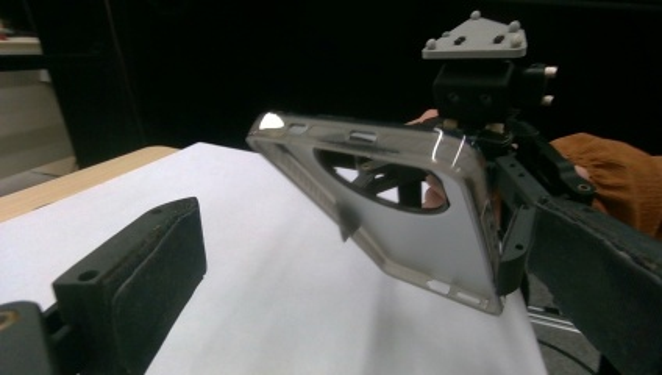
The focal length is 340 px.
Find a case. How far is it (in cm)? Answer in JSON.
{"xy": [406, 235], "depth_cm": 17.1}
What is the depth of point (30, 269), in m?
0.282
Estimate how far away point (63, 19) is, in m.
1.074
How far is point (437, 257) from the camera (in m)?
0.178
